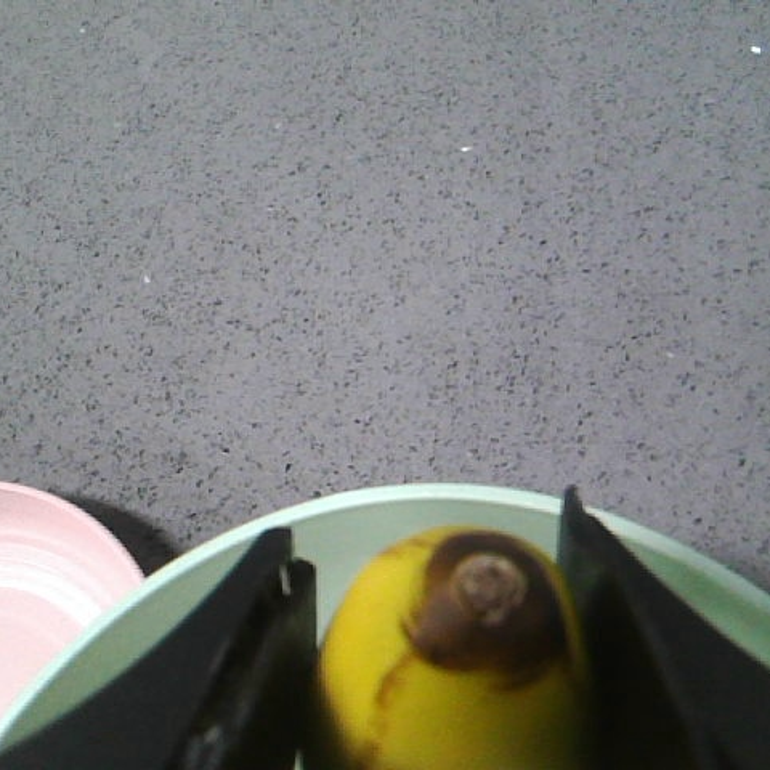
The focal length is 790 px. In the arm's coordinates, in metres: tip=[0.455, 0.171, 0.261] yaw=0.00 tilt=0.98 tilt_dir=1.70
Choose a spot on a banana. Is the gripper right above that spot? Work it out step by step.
Banana: pixel (451, 661)
Going straight down, the gripper lands at: (534, 747)
Offset right in the picture ≈ 0.008 m (as if seen from straight overhead; perspective puts the point's pixel left of the landing spot)
Offset up in the picture ≈ -0.019 m (as if seen from straight overhead; perspective puts the point's pixel above the landing spot)
Picture right, in the arm's axes = (cos(yaw), sin(yaw)) = (cos(0.00), sin(0.00)) = (1.000, 0.000)
Picture up, in the arm's axes = (-sin(yaw), cos(yaw)) = (0.000, 1.000)
Move = offset right × picture right + offset up × picture up = 0.008 × (1.000, 0.000) + (-0.019) × (0.000, 1.000) = (0.008, -0.019) m
Goal = tip + move = (0.455, 0.171) + (0.008, -0.019) = (0.463, 0.152) m
Distance to move = √(0.008² + (-0.019)²) = 0.021 m
Lined up (within 0.02 m)? 0.021 ≥ 0.02, so no
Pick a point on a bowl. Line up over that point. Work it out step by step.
Bowl: pixel (342, 530)
Going straight down, the gripper lands at: (534, 747)
Offset right in the picture ≈ -0.029 m
Offset up in the picture ≈ 0.029 m
Picture right, in the arm's axes = (cos(yaw), sin(yaw)) = (cos(0.00), sin(0.00)) = (1.000, 0.000)
Picture up, in the arm's axes = (-sin(yaw), cos(yaw)) = (0.000, 1.000)
Move = offset right × picture right + offset up × picture up = -0.029 × (1.000, 0.000) + 0.029 × (0.000, 1.000) = (-0.029, 0.029) m
Goal = tip + move = (0.455, 0.171) + (-0.029, 0.029) = (0.426, 0.200) m
Distance to move = √((-0.029)² + 0.029²) = 0.041 m
Already lined up (within 0.02 m)? 0.041 ≥ 0.02, so no
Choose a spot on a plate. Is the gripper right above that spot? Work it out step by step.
Plate: pixel (13, 570)
Going straight down, the gripper lands at: (534, 747)
Offset right in the picture ≈ -0.172 m
Offset up in the picture ≈ 0.062 m
Picture right, in the arm's axes = (cos(yaw), sin(yaw)) = (cos(0.00), sin(0.00)) = (1.000, 0.000)
Picture up, in the arm's axes = (-sin(yaw), cos(yaw)) = (0.000, 1.000)
Move = offset right × picture right + offset up × picture up = -0.172 × (1.000, 0.000) + 0.062 × (0.000, 1.000) = (-0.172, 0.062) m
Goal = tip + move = (0.455, 0.171) + (-0.172, 0.062) = (0.283, 0.233) m
Distance to move = √((-0.172)² + 0.062²) = 0.183 m
Lined up (within 0.02 m)? 0.183 ≥ 0.02, so no
